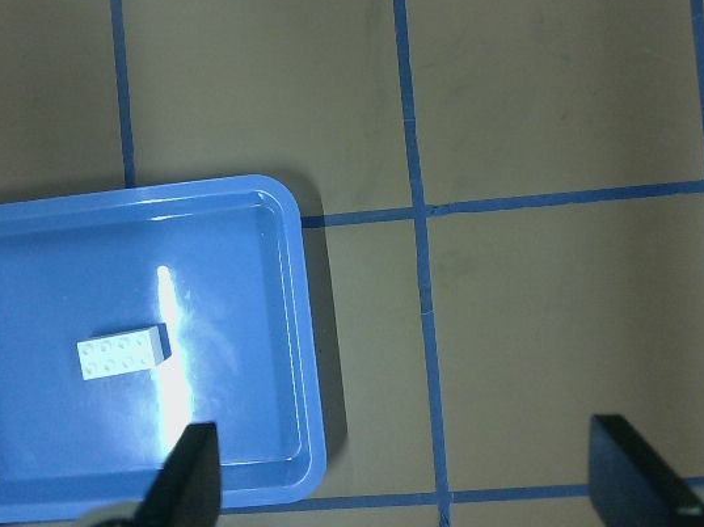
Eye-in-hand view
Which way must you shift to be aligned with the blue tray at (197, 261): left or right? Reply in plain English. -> It's left for the blue tray at (197, 261).
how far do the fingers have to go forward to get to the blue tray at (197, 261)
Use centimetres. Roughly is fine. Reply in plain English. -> Around 36 cm forward.
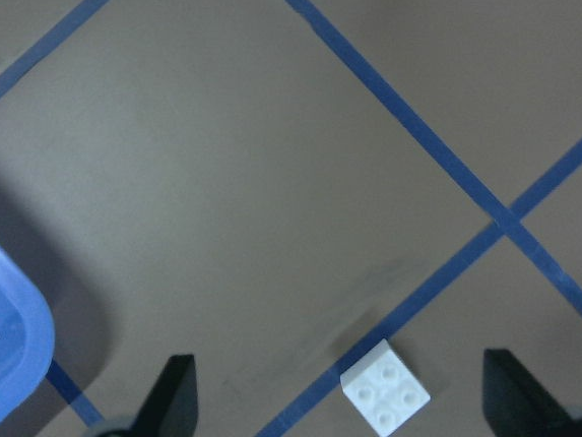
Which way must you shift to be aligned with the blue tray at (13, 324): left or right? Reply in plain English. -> It's left for the blue tray at (13, 324).
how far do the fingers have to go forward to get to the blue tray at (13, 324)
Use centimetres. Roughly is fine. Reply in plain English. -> Around 10 cm forward.
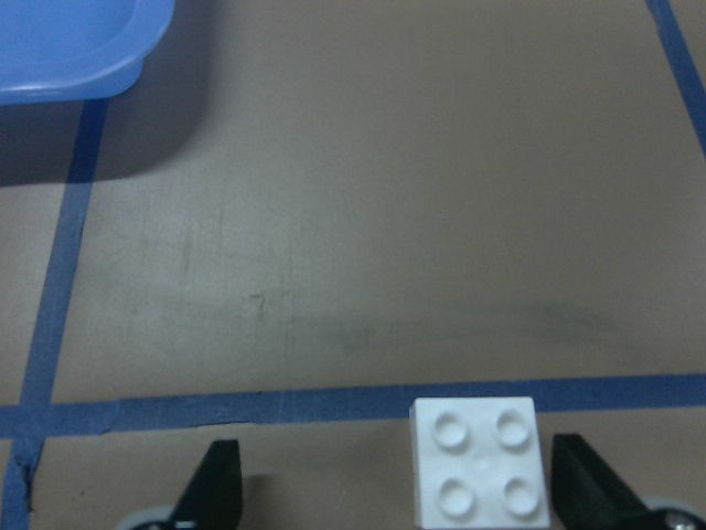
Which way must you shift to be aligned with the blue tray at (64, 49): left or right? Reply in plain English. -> It's left for the blue tray at (64, 49).
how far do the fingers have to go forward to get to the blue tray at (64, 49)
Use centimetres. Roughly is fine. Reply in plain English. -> Around 7 cm forward.
